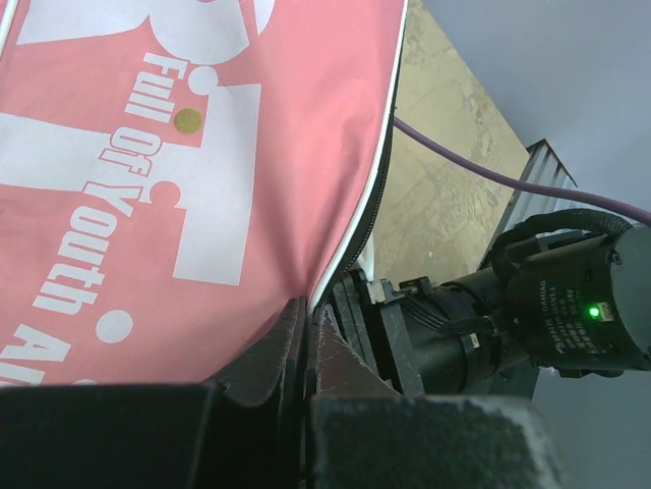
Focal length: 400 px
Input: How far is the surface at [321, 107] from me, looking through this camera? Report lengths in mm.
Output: 168 mm.
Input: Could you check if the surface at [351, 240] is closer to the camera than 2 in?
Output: No.
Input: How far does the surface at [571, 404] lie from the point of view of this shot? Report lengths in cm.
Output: 46.7 cm.
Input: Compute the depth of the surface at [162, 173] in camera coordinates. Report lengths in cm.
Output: 16.0 cm.
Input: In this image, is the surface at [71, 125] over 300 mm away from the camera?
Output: No.
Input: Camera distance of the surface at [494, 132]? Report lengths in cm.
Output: 55.8 cm.
